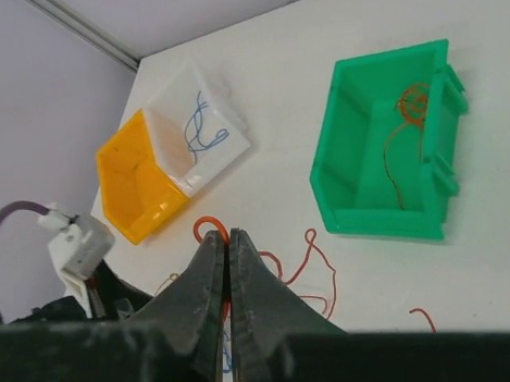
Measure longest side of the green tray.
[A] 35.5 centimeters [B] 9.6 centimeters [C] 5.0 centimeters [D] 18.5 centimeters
D
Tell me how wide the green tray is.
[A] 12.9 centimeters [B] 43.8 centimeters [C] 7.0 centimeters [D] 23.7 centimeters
A
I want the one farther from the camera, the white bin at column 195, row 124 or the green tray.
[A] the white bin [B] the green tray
A
